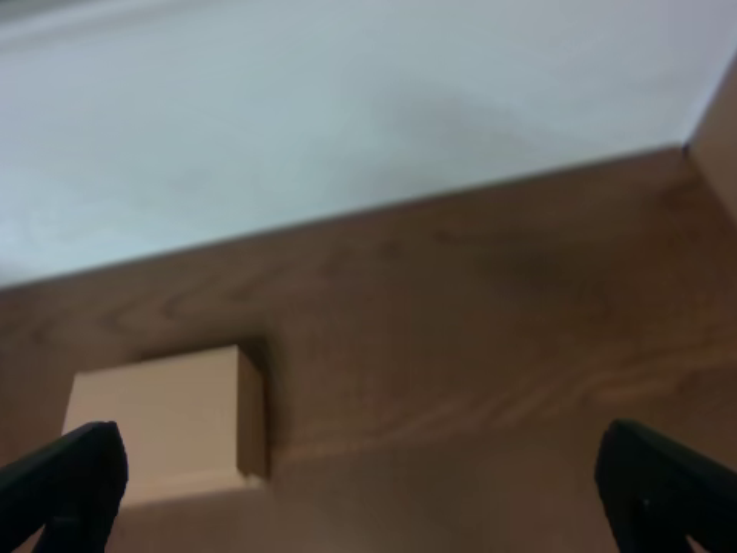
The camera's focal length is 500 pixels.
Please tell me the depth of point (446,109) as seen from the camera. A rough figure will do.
about 63 centimetres
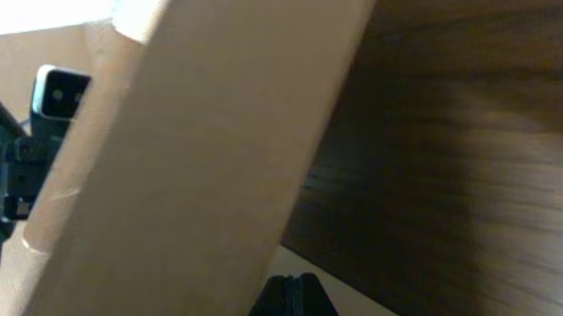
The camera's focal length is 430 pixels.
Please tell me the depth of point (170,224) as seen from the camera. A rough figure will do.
about 8 centimetres
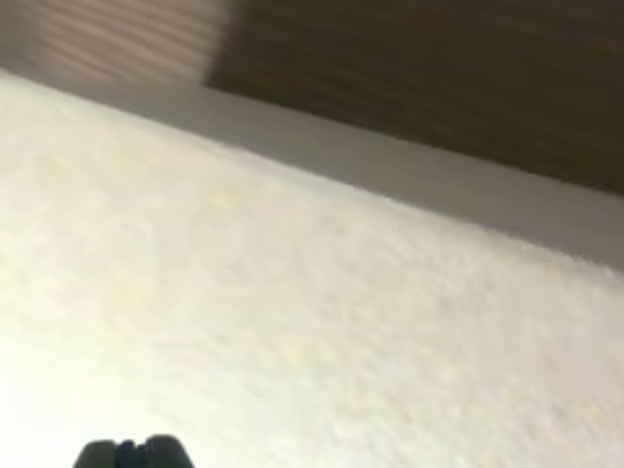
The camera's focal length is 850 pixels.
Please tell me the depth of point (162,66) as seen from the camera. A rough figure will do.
about 32 centimetres
